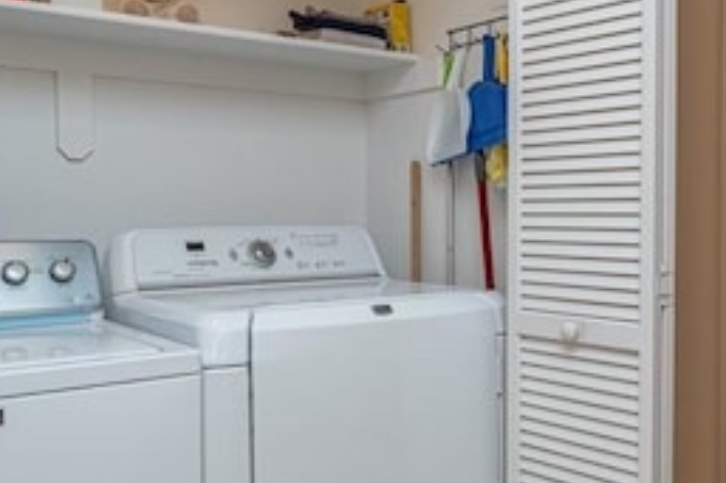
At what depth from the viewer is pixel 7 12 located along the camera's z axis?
205 centimetres

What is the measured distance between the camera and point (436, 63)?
8.21 feet

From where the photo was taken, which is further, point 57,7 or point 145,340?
point 57,7

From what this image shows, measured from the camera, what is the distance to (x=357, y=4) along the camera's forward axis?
2873 mm

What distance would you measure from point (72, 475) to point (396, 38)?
64.1 inches

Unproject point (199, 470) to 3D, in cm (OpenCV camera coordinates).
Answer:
(-28, 40, 158)

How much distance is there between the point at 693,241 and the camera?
2118mm

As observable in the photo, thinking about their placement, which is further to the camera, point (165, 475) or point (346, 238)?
point (346, 238)

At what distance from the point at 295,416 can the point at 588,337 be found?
1.99 ft

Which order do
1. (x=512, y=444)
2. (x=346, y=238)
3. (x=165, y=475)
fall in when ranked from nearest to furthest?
(x=165, y=475) → (x=512, y=444) → (x=346, y=238)

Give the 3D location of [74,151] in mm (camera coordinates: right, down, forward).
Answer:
(-740, -239, 2347)

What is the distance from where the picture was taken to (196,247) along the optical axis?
2264 mm

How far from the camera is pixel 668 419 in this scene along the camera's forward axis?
163 centimetres

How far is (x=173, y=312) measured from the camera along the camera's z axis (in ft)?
5.88

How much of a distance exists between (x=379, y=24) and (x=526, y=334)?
1.17 meters

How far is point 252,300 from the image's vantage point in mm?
1989

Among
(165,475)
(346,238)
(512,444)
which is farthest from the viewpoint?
(346,238)

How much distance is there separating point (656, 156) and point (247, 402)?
0.89 meters

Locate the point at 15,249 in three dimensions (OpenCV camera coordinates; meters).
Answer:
(-0.75, 0.02, 1.99)

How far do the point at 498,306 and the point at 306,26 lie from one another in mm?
1059

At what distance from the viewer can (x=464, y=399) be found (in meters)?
1.89

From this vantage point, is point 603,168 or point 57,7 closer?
point 603,168

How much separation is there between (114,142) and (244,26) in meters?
0.56
